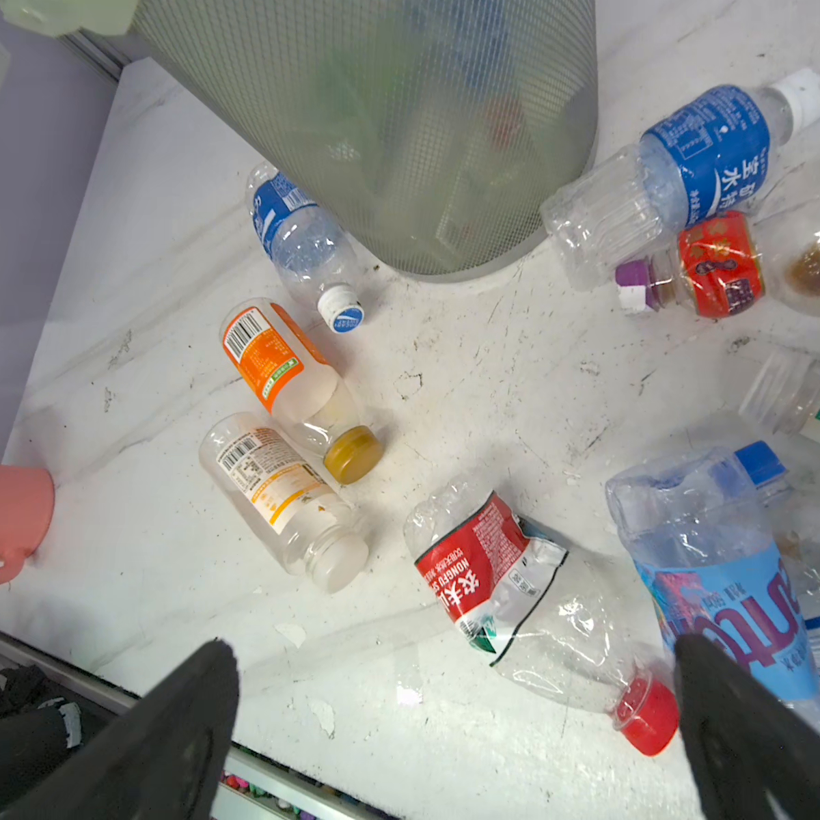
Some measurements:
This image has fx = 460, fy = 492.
From the tips of the fingers, how far is it to the crushed red-labelled bottle at (495, 565)?
(1) 0.172m
(2) 0.279m
(1)
